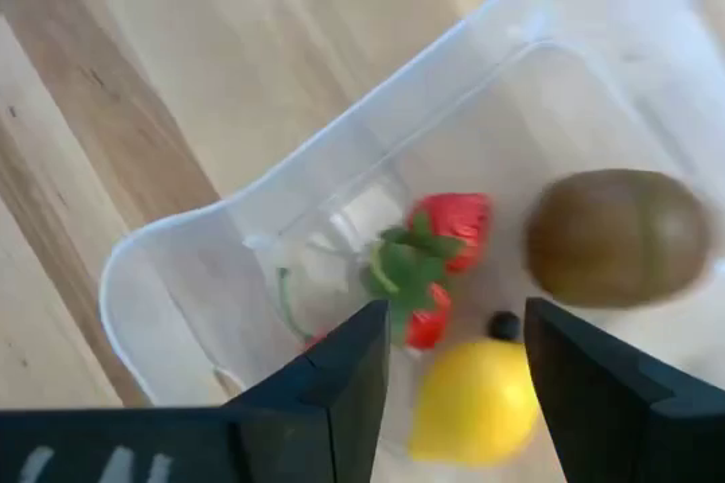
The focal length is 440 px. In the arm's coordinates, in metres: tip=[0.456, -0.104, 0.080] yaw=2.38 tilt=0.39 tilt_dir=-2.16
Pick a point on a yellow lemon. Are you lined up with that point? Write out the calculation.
Yellow lemon: at (479, 400)
Where the gripper would land: (459, 287)
Offset right in the picture ~ 0.006 m
Offset up in the picture ~ -0.037 m
Picture right, in the arm's axes = (cos(yaw), sin(yaw)) = (cos(2.38), sin(2.38)) = (-0.724, 0.690)
Picture up, in the arm's axes = (-sin(yaw), cos(yaw)) = (-0.690, -0.724)
Move = offset right * picture right + offset up * picture up = 0.006 * (-0.724, 0.690) + (-0.037) * (-0.690, -0.724) = (0.021, 0.031) m
Target = tip + move = (0.456, -0.104) + (0.021, 0.031) = (0.477, -0.073) m
Distance to move = sqrt(0.021**2 + 0.031**2) = 0.037 m
Lined up (within 0.02 m)? 0.037 >= 0.02, so no
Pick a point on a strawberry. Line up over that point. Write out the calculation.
Strawberry: at (445, 229)
Where the gripper would land: (459, 287)
Offset right in the picture ~ -0.006 m
Offset up in the picture ~ 0.023 m
Picture right, in the arm's axes = (cos(yaw), sin(yaw)) = (cos(2.38), sin(2.38)) = (-0.724, 0.690)
Picture up, in the arm's axes = (-sin(yaw), cos(yaw)) = (-0.690, -0.724)
Move = offset right * picture right + offset up * picture up = -0.006 * (-0.724, 0.690) + 0.023 * (-0.690, -0.724) = (-0.012, -0.021) m
Target = tip + move = (0.456, -0.104) + (-0.012, -0.021) = (0.444, -0.125) m
Distance to move = sqrt((-0.012)**2 + (-0.021)**2) = 0.024 m
Lined up already (within 0.02 m)? 0.024 >= 0.02, so no
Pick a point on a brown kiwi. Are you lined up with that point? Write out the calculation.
Brown kiwi: at (616, 240)
Where the gripper would land: (459, 287)
Offset right in the picture ~ 0.051 m
Offset up in the picture ~ 0.020 m
Picture right, in the arm's axes = (cos(yaw), sin(yaw)) = (cos(2.38), sin(2.38)) = (-0.724, 0.690)
Picture up, in the arm's axes = (-sin(yaw), cos(yaw)) = (-0.690, -0.724)
Move = offset right * picture right + offset up * picture up = 0.051 * (-0.724, 0.690) + 0.020 * (-0.690, -0.724) = (-0.051, 0.021) m
Target = tip + move = (0.456, -0.104) + (-0.051, 0.021) = (0.405, -0.083) m
Distance to move = sqrt((-0.051)**2 + 0.021**2) = 0.055 m
Lined up (within 0.02 m)? 0.055 >= 0.02, so no
